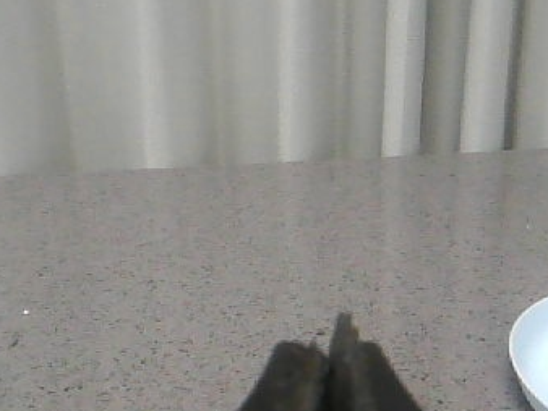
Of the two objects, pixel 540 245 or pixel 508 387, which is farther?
pixel 540 245

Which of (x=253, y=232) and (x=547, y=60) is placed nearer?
(x=253, y=232)

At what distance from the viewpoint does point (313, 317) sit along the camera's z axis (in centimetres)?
50.2

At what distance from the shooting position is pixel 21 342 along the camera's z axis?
1.598 feet

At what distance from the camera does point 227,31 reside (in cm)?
77.4

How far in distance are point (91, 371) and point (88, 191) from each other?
0.305m

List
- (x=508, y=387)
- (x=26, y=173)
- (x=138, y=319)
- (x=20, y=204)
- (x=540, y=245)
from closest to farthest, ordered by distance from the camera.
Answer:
(x=508, y=387) → (x=138, y=319) → (x=540, y=245) → (x=20, y=204) → (x=26, y=173)

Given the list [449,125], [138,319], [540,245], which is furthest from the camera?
[449,125]

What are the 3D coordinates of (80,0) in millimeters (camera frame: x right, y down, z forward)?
(-177, -188, 751)

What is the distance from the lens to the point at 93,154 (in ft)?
2.648

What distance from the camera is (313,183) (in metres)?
0.737

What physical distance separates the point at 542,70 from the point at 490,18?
0.309ft

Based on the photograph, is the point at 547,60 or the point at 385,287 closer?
the point at 385,287

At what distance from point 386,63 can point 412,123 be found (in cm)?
6.8

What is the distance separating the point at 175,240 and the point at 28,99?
247 millimetres

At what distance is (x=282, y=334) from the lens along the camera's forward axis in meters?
0.484

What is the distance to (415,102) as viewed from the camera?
0.804 meters

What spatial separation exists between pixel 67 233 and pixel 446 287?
30.2 cm

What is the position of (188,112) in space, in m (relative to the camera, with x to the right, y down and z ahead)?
(-0.083, -0.091, 0.786)

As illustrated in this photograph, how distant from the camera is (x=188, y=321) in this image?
1.650 ft

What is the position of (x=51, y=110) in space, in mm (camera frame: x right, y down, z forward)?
(-213, -91, 784)

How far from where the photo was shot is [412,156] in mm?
808

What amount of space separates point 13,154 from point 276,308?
0.380 m
